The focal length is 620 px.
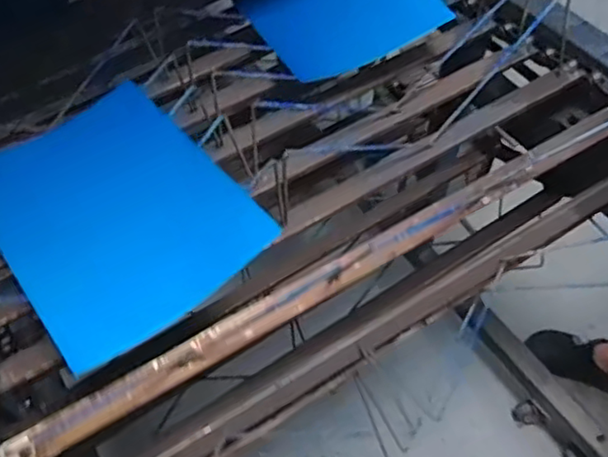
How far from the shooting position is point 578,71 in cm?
78.7

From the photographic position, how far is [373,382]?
1383mm

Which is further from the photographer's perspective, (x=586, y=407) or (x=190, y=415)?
(x=586, y=407)

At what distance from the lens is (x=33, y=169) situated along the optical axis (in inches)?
25.34

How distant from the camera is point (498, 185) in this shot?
0.719 m

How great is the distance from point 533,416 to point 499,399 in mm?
78

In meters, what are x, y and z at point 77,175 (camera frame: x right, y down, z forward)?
(-0.236, -0.055, 0.640)

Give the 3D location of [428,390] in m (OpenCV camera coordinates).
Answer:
(0.283, 0.368, 1.410)

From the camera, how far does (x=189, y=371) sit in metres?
0.590

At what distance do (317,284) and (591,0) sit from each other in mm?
1496

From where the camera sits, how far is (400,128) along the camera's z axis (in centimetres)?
114.8

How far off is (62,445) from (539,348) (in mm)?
1218

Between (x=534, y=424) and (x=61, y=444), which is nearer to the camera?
(x=61, y=444)

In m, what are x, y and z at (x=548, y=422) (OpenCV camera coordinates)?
(0.529, 0.421, 1.354)

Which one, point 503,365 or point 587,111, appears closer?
point 587,111

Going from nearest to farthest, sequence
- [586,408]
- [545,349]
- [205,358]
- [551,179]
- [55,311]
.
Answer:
[55,311]
[205,358]
[551,179]
[586,408]
[545,349]

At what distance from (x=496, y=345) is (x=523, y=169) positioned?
76.3cm

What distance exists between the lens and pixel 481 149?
1058mm

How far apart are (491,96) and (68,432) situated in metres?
0.779

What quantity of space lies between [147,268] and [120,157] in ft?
0.479

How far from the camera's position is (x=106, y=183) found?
2.073ft

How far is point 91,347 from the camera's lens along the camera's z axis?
52.3cm

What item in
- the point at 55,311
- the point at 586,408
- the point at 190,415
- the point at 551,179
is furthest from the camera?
the point at 586,408
